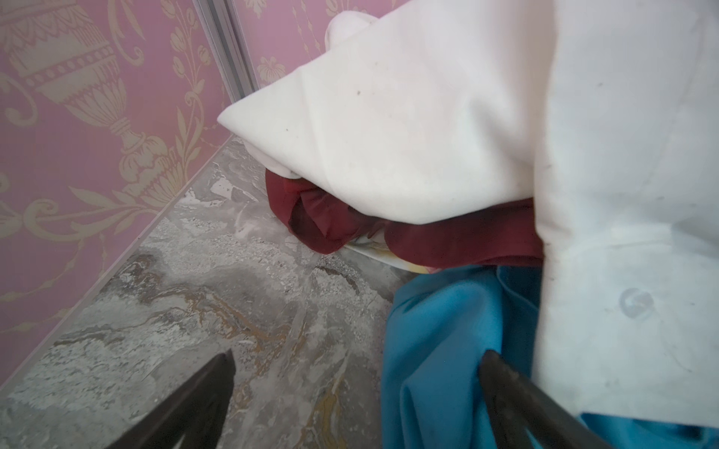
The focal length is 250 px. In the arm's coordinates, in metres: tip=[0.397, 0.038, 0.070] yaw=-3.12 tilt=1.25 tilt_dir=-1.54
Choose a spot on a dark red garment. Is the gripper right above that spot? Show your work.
Dark red garment: at (493, 236)
Spot straight below the gripper: (359, 403)
Offset right in the picture ≈ 0.061 m
Offset up in the picture ≈ 0.041 m
Picture right, in the arm's axes = (cos(yaw), sin(yaw)) = (cos(-3.12), sin(-3.12)) = (-1.000, -0.022)
Picture up, in the arm's axes = (-sin(yaw), cos(yaw)) = (0.022, -1.000)
Move = offset right × picture right + offset up × picture up = 0.061 × (-1.000, -0.022) + 0.041 × (0.022, -1.000) = (-0.060, -0.042) m
New position = tip + move = (0.397, 0.038) + (-0.060, -0.042) = (0.337, -0.004) m
Length of the move = √((-0.060)² + (-0.042)²) = 0.073 m
Lined up (within 0.02 m)? 0.073 ≥ 0.02, so no
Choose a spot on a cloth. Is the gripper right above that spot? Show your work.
Cloth: at (465, 311)
Spot straight below the gripper: (359, 403)
Offset right in the picture ≈ 0.051 m
Offset up in the picture ≈ 0.023 m
Picture right, in the arm's axes = (cos(yaw), sin(yaw)) = (cos(-3.12), sin(-3.12)) = (-1.000, -0.022)
Picture up, in the arm's axes = (-sin(yaw), cos(yaw)) = (0.022, -1.000)
Move = offset right × picture right + offset up × picture up = 0.051 × (-1.000, -0.022) + 0.023 × (0.022, -1.000) = (-0.050, -0.024) m
New position = tip + move = (0.397, 0.038) + (-0.050, -0.024) = (0.347, 0.014) m
Length of the move = √((-0.050)² + (-0.024)²) = 0.055 m
Lined up (within 0.02 m)? 0.055 ≥ 0.02, so no
